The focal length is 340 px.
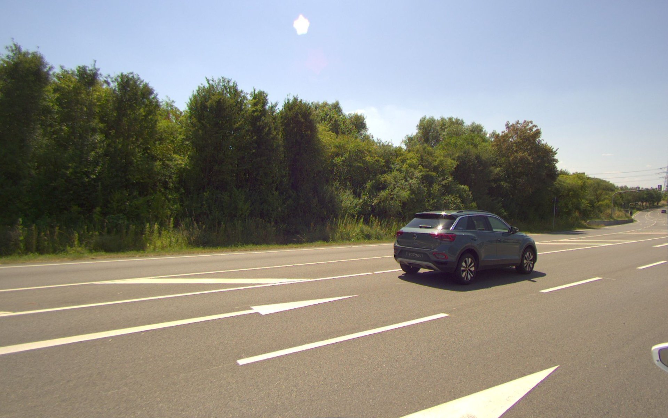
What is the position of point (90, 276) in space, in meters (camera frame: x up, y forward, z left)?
(-1.35, 7.38, 5.30)

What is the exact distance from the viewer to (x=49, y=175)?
12939 mm

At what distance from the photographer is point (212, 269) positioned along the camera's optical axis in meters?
8.45

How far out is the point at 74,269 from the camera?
8.26 metres

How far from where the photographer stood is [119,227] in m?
13.5

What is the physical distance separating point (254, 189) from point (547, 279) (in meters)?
14.5

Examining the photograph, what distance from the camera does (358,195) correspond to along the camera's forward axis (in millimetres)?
22644

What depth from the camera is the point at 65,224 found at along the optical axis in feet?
42.6

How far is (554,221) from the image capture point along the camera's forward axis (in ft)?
135

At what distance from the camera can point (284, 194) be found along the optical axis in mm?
20112

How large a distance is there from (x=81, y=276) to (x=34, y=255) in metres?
4.36

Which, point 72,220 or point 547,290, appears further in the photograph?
point 72,220

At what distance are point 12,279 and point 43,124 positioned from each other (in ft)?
34.8

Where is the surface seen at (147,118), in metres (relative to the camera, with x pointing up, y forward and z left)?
(3.99, 15.36, 8.48)

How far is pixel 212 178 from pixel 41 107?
7852 mm

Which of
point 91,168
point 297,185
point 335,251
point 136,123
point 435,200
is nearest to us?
point 335,251

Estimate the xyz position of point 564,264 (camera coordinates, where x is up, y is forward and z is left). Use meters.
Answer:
(-1.49, 10.07, -6.70)

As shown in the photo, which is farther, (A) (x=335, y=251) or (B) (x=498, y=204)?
(B) (x=498, y=204)

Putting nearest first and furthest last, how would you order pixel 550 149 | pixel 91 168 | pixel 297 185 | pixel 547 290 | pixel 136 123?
pixel 547 290, pixel 91 168, pixel 136 123, pixel 297 185, pixel 550 149

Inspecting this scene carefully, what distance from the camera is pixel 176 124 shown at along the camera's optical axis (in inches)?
707

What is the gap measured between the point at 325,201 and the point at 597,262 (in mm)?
13618

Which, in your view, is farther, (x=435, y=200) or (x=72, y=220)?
(x=435, y=200)

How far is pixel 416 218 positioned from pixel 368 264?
4.28ft
